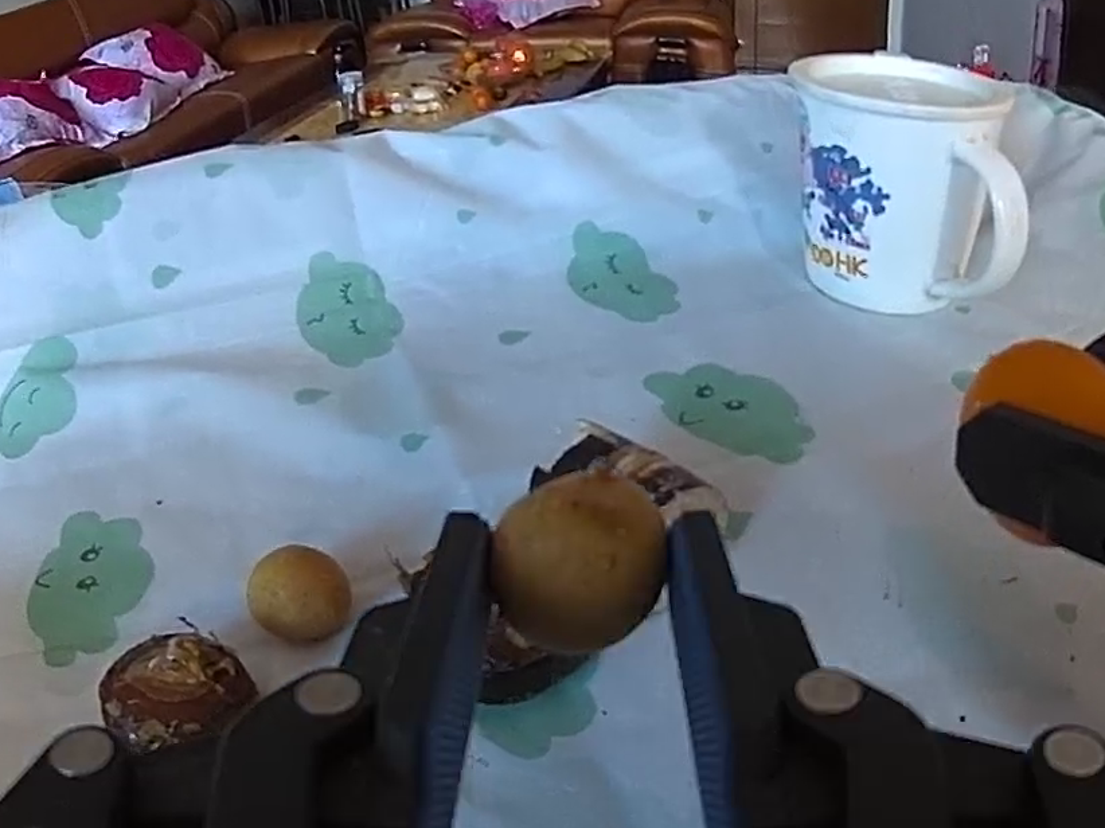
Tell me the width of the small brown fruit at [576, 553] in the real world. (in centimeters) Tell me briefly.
Width-wise, the small brown fruit at [576, 553] comes in at 2.4 cm.
